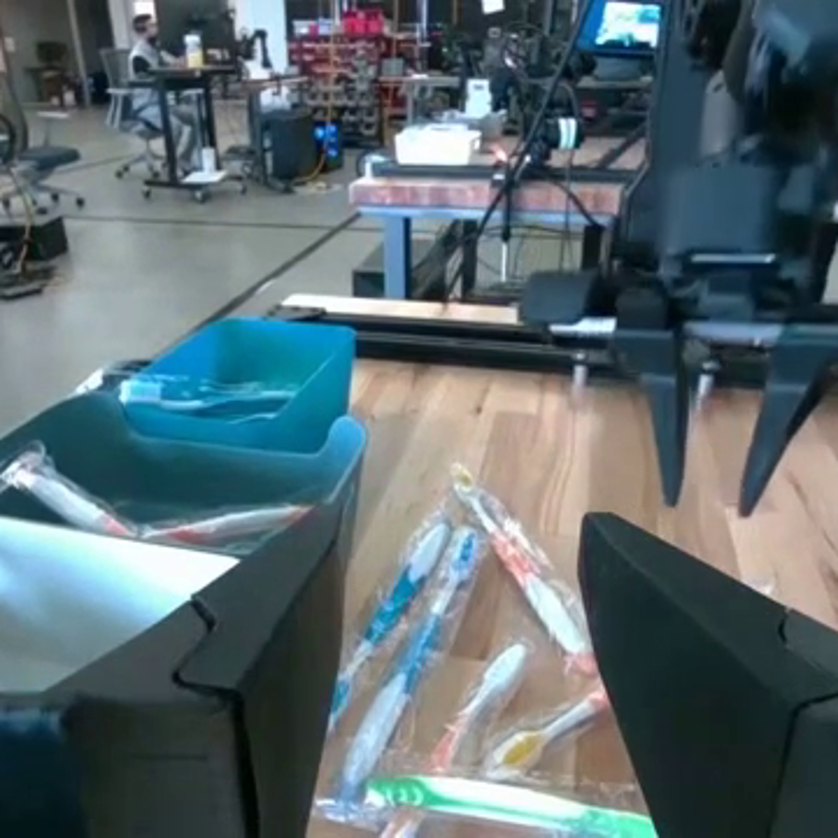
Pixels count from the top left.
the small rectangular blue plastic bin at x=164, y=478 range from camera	0.486 meters
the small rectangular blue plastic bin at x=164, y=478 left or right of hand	Left
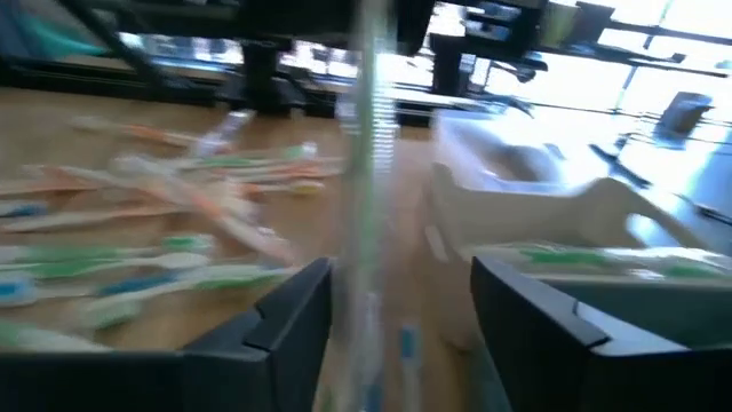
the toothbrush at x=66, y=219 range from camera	0.303 meters
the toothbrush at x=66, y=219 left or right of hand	Left
